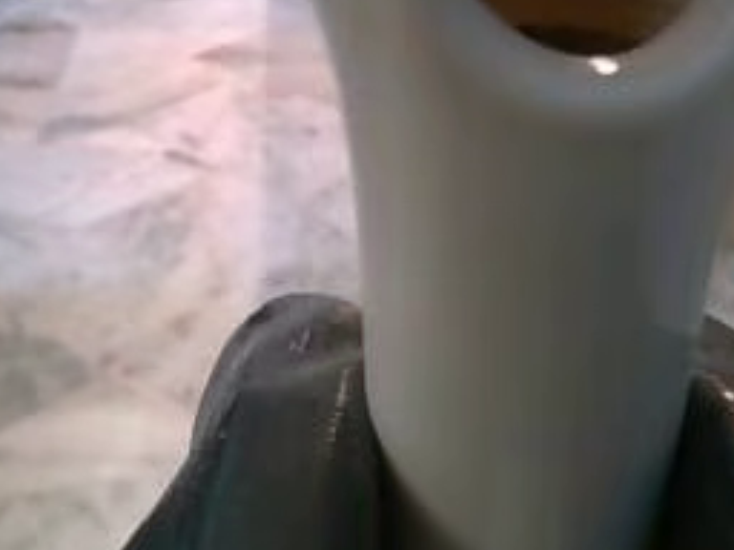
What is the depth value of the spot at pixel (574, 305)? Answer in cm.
6.2 cm, roughly.
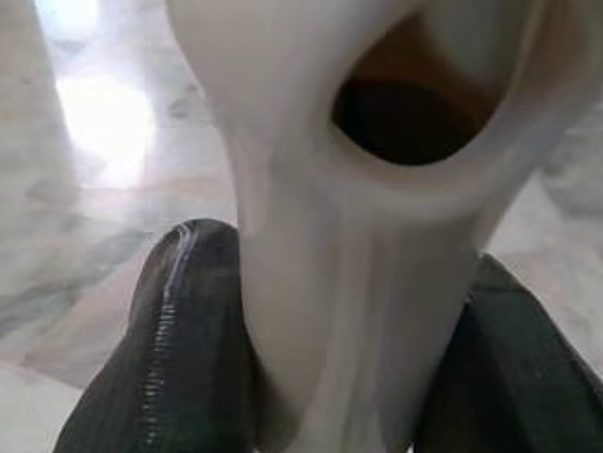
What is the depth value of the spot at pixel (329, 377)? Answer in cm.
7.1 cm, roughly.
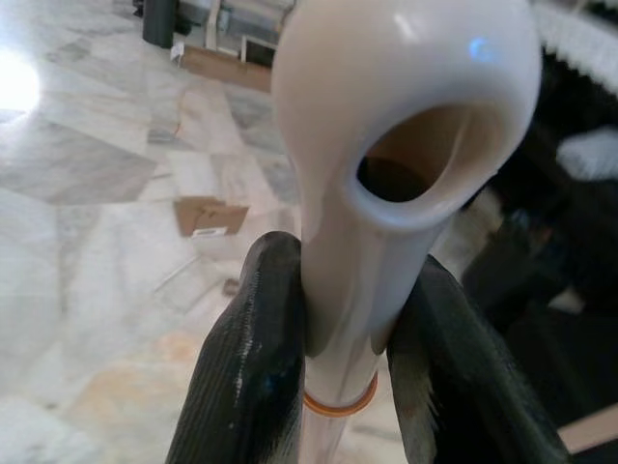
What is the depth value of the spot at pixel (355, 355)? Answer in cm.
8.3 cm, roughly.
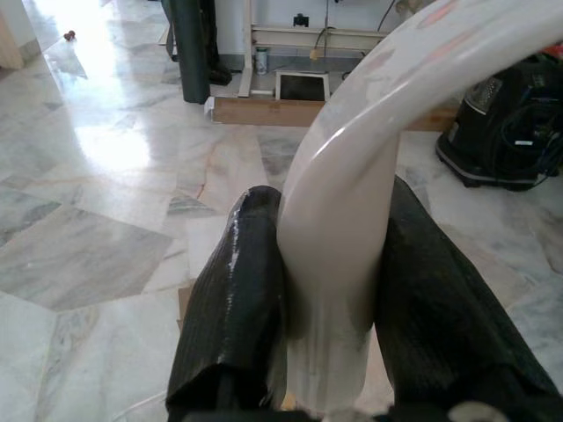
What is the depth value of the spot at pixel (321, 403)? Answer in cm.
9.3 cm, roughly.
